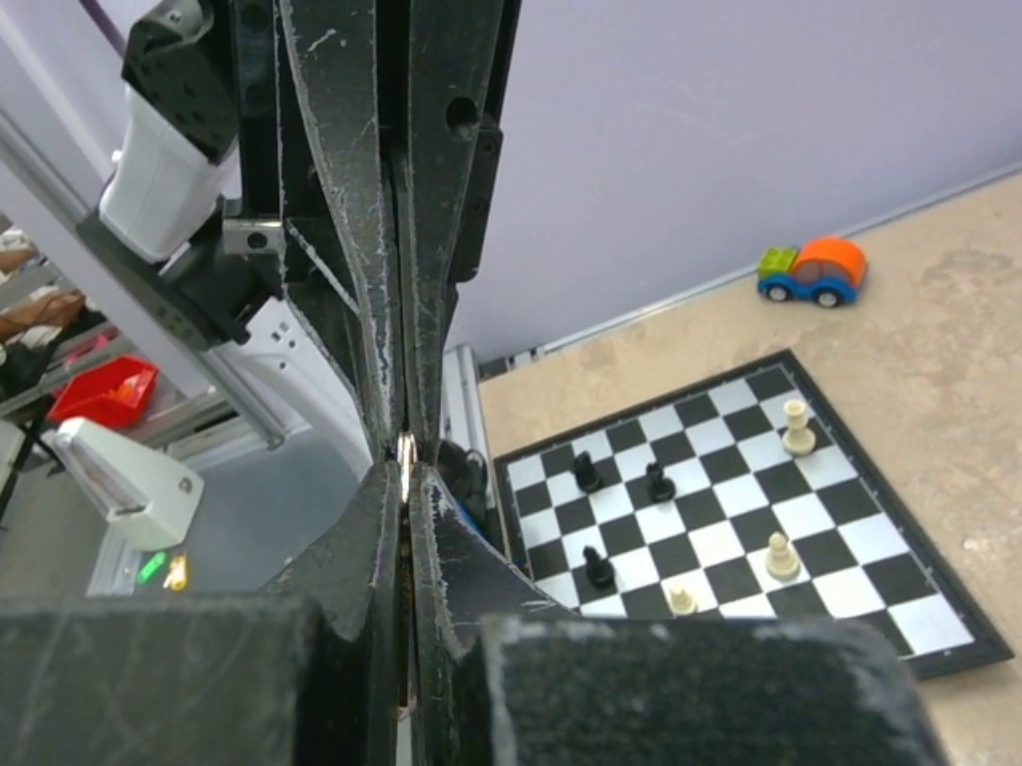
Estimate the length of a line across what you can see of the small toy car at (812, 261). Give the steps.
True size ≈ 6.0 cm
Endpoints: (808, 298), (815, 240)
Apparent size = √((815 - 808)² + (298 - 240)²) = 58 px
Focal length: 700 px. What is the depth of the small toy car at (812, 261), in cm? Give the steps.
Depth = focal length × true size / apparent size = 700 × 6.0 / 58 = 72.4 cm
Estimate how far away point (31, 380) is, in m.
1.556
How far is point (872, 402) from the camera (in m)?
0.621
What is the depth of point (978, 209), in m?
0.708
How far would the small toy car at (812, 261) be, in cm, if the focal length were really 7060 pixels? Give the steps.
Depth = focal length × true size / apparent size = 7060 × 6.0 / 58 = 730.3 cm
